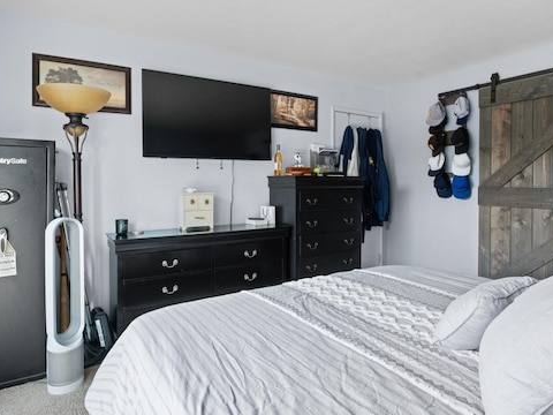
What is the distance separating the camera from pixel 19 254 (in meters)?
2.12

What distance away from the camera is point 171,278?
266cm

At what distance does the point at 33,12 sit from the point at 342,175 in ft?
9.48

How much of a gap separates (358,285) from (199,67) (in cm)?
240

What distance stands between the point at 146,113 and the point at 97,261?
4.05ft

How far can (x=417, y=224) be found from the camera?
438 cm

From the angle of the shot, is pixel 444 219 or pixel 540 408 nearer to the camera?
pixel 540 408

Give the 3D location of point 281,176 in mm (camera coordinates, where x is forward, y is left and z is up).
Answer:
(3439, -44, 283)

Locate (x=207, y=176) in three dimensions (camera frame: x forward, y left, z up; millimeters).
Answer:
(3304, 623, 276)

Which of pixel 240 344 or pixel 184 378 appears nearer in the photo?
pixel 184 378

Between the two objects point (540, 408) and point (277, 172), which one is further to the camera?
point (277, 172)

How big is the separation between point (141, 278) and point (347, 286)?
4.87 ft

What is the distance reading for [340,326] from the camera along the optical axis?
1.35m

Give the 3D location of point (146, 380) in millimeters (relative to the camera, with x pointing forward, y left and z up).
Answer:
(1041, 374, -499)

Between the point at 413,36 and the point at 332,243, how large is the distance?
6.15ft

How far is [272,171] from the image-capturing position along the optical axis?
12.1 ft

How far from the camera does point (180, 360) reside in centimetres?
106

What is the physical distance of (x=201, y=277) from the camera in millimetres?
2796

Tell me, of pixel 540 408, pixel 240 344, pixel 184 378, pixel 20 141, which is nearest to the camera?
pixel 540 408

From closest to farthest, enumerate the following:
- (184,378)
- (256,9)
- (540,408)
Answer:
(540,408) < (184,378) < (256,9)

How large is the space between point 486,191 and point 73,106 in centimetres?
363

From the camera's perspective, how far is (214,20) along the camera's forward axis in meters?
2.66

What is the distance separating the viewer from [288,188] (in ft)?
11.0
